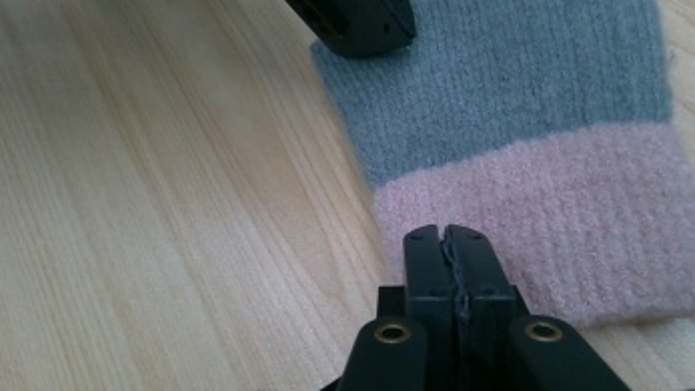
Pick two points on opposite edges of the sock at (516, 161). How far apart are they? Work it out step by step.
True size: about 8.5 cm
Edge pixels: (375, 197), (667, 124)
Size in pixels = sqrt((667 - 375)^2 + (197 - 124)^2) = 301 px
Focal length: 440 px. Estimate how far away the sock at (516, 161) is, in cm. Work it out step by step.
Depth = focal length * true size / size in pixels = 440 * 8.5 / 301 = 12.4 cm
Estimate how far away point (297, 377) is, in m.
0.124
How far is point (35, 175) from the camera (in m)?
0.158
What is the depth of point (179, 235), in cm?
14.2
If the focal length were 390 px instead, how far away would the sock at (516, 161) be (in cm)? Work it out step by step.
Depth = focal length * true size / size in pixels = 390 * 8.5 / 301 = 11.0 cm
